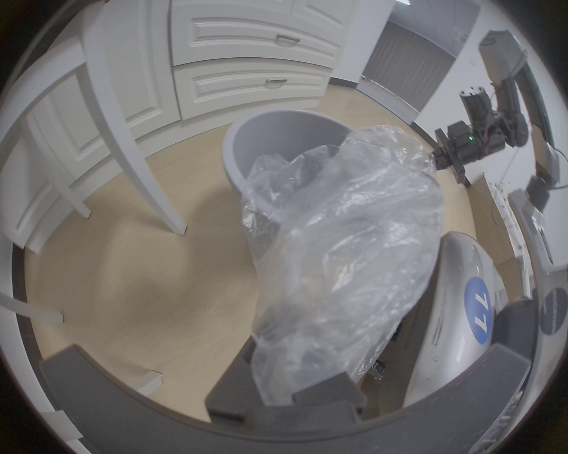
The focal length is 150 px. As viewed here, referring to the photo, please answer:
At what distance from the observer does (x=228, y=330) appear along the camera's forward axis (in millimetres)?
251

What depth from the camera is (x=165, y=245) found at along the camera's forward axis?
0.292 m

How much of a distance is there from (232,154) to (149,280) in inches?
12.75

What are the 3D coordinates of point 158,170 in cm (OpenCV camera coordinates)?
(-39.0, -17.8, 37.8)

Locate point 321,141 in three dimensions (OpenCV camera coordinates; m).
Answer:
(0.066, -0.150, 0.243)

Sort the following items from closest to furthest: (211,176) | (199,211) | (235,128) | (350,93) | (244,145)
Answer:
(235,128) → (244,145) → (199,211) → (211,176) → (350,93)

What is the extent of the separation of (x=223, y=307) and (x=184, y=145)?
1.748 feet

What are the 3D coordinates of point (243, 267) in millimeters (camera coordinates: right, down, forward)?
(-85, 85, 313)

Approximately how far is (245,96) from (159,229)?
1.829ft

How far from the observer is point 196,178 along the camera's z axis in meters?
0.390

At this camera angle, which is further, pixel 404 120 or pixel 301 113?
pixel 404 120

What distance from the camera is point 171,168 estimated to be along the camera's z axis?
15.35 inches

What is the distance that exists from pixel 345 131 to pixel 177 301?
441 mm

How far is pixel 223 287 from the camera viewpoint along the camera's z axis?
0.940ft

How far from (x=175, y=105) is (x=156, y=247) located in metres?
0.423

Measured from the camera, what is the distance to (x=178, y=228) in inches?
11.24

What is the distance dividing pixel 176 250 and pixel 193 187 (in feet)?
0.591

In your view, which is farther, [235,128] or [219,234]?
[219,234]

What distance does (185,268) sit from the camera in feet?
0.931

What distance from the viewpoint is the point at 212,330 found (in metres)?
0.244

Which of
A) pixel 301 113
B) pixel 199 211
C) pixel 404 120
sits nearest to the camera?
pixel 301 113

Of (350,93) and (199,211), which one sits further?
(350,93)

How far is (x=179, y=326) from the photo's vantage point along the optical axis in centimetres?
23.1
